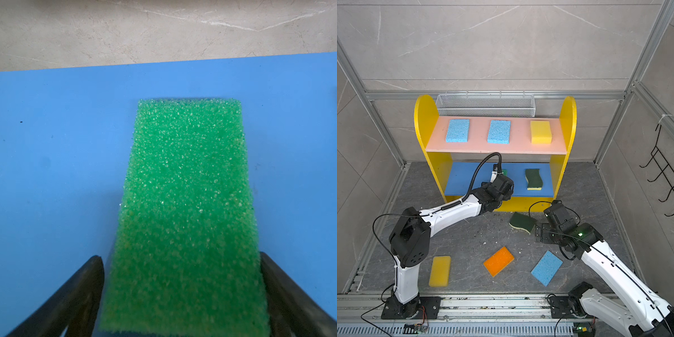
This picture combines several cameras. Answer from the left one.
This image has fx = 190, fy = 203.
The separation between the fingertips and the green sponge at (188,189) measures 3.8cm.
